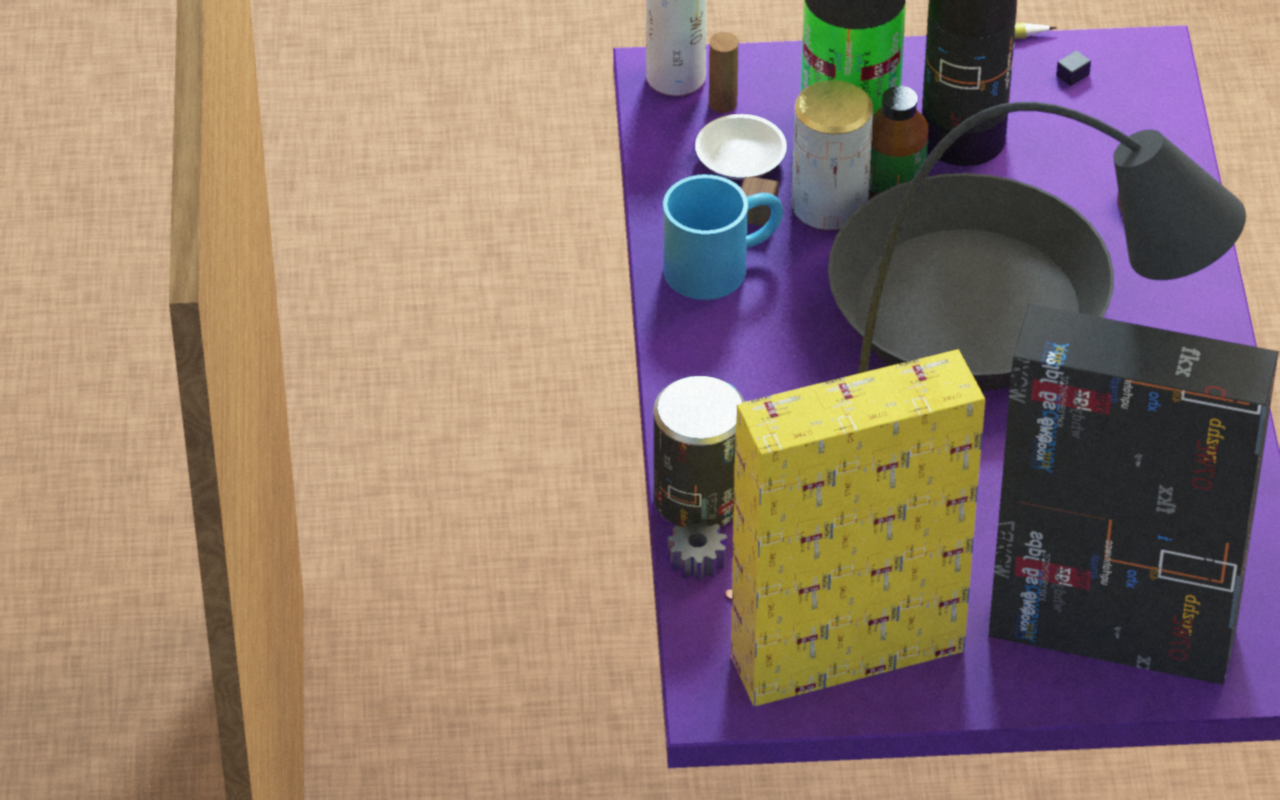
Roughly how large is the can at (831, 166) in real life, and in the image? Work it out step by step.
True size ≈ 13.3 cm
Opposite edges: (829, 230), (834, 80)
Size in the image = √((834 − 829)² + (230 − 80)²) = 150 px
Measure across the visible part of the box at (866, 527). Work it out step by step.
True size ≈ 18.6 cm
Opposite edges: (733, 525), (973, 530)
Size in the image = √((973 − 733)² + (530 − 525)²) = 240 px
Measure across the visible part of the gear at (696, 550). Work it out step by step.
True size ≈ 4.6 cm
Opposite edges: (668, 550), (726, 550)
Size in the image = 726 − 668 = 58 px
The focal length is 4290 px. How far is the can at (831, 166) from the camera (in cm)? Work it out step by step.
Distance = focal length × true size ÷ size in the image = 4290 × 13.3 ÷ 150 = 380.4 cm
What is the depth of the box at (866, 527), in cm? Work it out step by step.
Distance = focal length × true size ÷ size in the image = 4290 × 18.6 ÷ 240 = 332.5 cm
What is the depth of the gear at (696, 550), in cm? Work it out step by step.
Distance = focal length × true size ÷ size in the image = 4290 × 4.6 ÷ 58 = 340.2 cm
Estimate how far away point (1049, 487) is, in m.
3.242
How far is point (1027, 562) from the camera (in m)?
3.309
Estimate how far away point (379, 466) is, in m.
4.516
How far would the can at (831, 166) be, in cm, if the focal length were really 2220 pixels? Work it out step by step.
Distance = focal length × true size ÷ size in the image = 2220 × 13.3 ÷ 150 = 196.8 cm
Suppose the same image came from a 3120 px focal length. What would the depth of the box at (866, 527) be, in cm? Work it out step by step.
Distance = focal length × true size ÷ size in the image = 3120 × 18.6 ÷ 240 = 241.8 cm
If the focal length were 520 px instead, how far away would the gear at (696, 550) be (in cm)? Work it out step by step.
Distance = focal length × true size ÷ size in the image = 520 × 4.6 ÷ 58 = 41.2 cm
